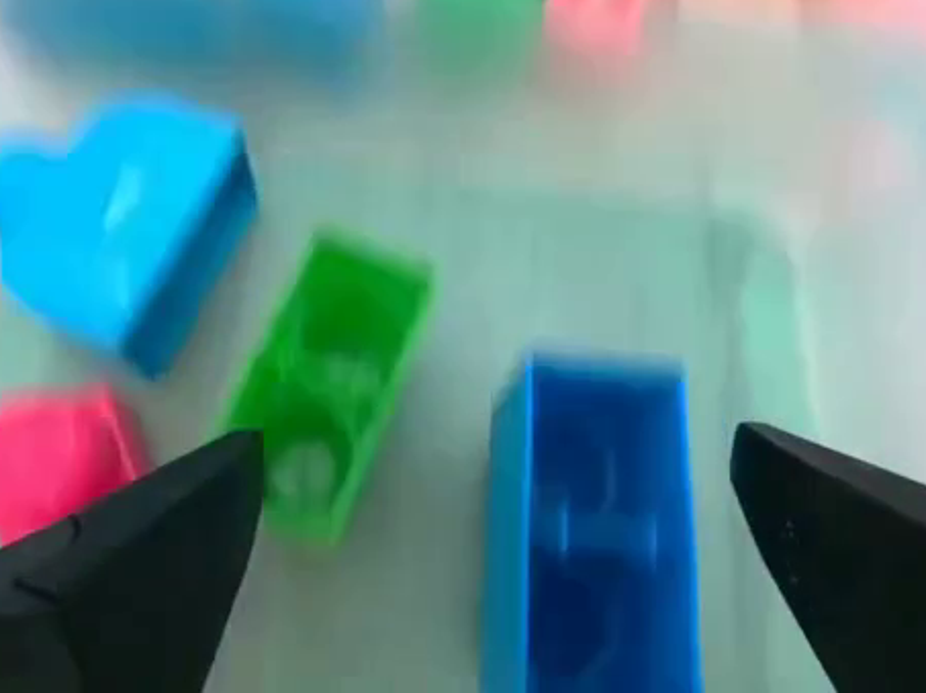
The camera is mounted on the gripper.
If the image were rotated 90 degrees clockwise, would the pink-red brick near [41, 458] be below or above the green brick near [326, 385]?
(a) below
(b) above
b
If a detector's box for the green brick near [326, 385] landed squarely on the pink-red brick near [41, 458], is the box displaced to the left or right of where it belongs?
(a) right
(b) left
b
